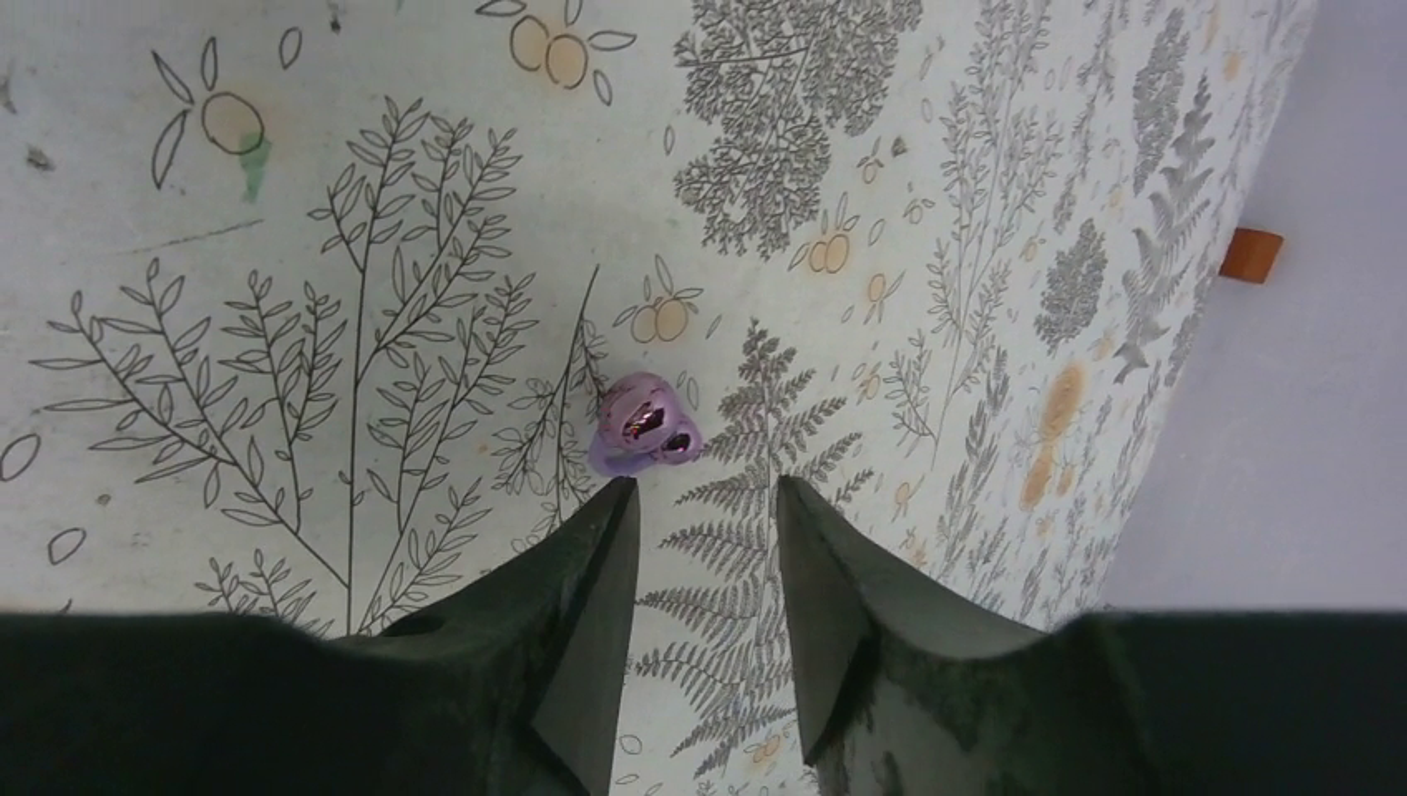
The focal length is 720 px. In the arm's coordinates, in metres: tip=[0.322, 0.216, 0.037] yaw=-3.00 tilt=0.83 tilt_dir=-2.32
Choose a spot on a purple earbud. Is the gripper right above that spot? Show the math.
Purple earbud: pixel (647, 431)
Going straight down, the gripper lands at: (647, 460)
Error right in the image ≈ -0.001 m
Error up in the image ≈ 0.008 m
Image right, in the arm's axes = (cos(yaw), sin(yaw)) = (cos(-3.00), sin(-3.00)) = (-0.990, -0.141)
Image up, in the arm's axes = (-sin(yaw), cos(yaw)) = (0.141, -0.990)
Move = error right × image right + error up × image up = -0.001 × (-0.990, -0.141) + 0.008 × (0.141, -0.990) = (0.002, -0.008) m
Target = tip + move = (0.322, 0.216) + (0.002, -0.008) = (0.324, 0.208) m
Distance to move = √(0.002² + (-0.008)²) = 0.008 m
Lined up (within 0.02 m)? 0.008 < 0.02, so yes
